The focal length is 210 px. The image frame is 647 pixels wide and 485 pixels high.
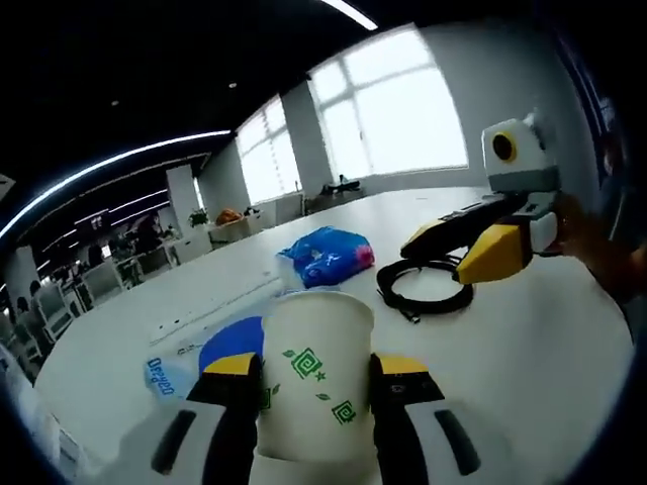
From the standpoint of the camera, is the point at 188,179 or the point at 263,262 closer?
the point at 263,262

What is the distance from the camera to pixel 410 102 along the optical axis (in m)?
1.68

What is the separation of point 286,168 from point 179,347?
3419mm

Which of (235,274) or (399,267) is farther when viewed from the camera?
(235,274)

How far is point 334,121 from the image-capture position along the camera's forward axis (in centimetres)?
237.7

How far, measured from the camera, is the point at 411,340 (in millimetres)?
173

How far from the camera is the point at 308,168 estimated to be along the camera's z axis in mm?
2869

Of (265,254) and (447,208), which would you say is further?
(447,208)

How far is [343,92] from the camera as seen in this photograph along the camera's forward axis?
2095mm

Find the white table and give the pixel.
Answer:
(526, 344)

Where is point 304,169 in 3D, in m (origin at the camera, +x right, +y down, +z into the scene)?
(-0.233, -1.237, 2.917)

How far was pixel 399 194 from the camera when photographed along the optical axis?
4.480 ft

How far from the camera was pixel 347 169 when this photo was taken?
2.55m

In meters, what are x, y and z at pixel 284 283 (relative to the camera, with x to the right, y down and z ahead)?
(-0.062, 0.048, 0.359)

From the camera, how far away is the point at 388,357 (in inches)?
3.78

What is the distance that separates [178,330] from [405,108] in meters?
2.49

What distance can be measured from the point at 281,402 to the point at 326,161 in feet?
9.40

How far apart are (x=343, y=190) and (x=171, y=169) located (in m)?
4.40
